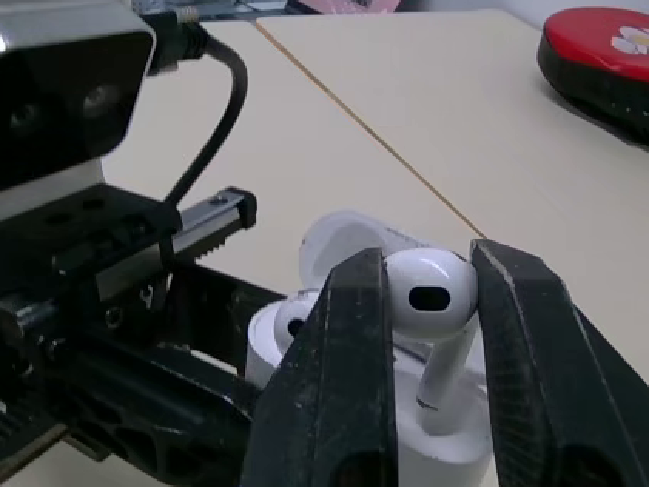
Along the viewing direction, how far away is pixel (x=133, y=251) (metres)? Somewhere near 0.152 metres.
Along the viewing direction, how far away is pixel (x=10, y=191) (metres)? Somewhere near 0.146 metres.
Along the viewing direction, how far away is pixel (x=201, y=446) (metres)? Somewhere near 0.114 metres.
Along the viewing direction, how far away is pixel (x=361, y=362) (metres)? Somewhere near 0.068 metres.
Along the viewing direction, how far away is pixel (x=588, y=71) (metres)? Somewhere near 0.532 metres.
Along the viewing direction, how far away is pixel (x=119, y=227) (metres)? Somewhere near 0.152 metres.
